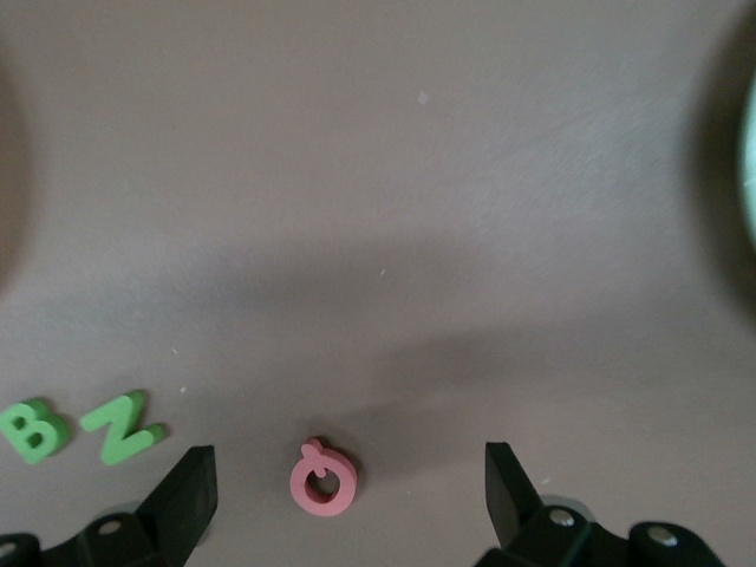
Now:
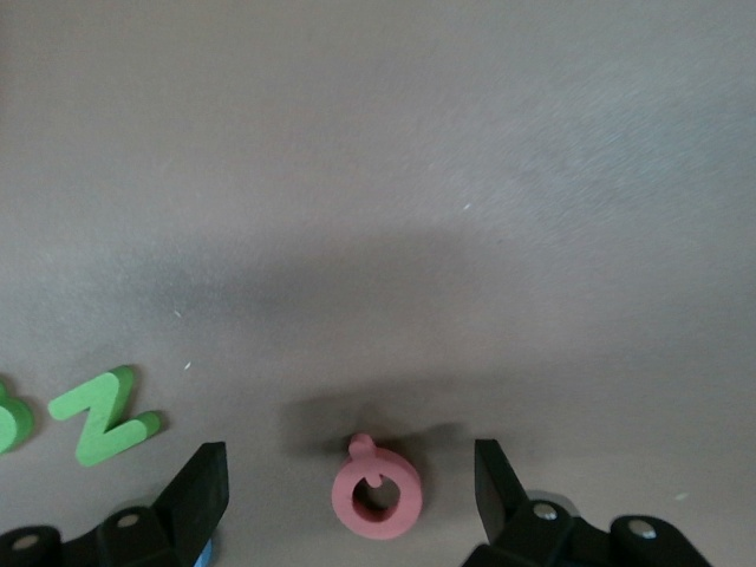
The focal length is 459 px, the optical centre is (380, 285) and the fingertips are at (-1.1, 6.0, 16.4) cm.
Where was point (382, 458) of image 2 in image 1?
[325, 456]
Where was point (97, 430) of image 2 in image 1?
[116, 438]
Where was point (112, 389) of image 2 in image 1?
[127, 407]
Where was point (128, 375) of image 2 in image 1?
[139, 397]
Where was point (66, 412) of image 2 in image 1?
[93, 425]
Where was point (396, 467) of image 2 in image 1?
[336, 462]
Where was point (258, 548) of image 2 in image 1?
[237, 526]
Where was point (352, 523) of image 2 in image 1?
[306, 504]
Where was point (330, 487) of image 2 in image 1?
[288, 477]
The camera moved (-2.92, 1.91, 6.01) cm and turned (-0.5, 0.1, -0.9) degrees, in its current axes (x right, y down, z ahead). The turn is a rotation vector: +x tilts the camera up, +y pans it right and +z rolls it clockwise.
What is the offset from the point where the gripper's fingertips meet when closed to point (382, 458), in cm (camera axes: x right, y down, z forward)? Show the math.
Match in image 1: (325, 456)
Lens distortion: small
Corrected for the turn = (325, 456) rotated by (0.5, -0.1, 0.9) degrees = (322, 451)
Shift in x = 322 - 382 = -60 px
Pixels from centre = 322 - 380 = -58 px
Depth = (focal length * move right - pixels from centre * move ahead) / shift = (459 * (-2.92) - (-58) * 6.01) / (-60) = (-1340.28 - (-348.58)) / (-60) = -991.7 / (-60) = 16.5 cm
Right of the camera = (x - centre x) * depth / focal length = (382 - 380) * 16.5 / 459 = 0.1 cm
Down from the camera = (y - centre y) * depth / focal length = (458 - 285) * 16.5 / 459 = 6.2 cm
Offset = (right, down, depth) - fingertips = (0.1, 6.2, 16.5) - (-1.1, 6.0, 16.4) = (1.2, 0.2, 0.1) cm
Between the fingers? yes
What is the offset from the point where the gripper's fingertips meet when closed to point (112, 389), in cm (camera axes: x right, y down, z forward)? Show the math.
Match in image 1: (127, 407)
Lens distortion: small, but there's too little parallax to triangulate reliably
Depth by eye: about 17.0 cm
Right of the camera: about -10.1 cm
Down from the camera: about 3.9 cm
Offset = (right, down, depth) - fingertips = (-10.1, 3.9, 17.0) - (-1.1, 6.0, 16.4) = (-9.0, -2.1, 0.6) cm
Between the fingers? no
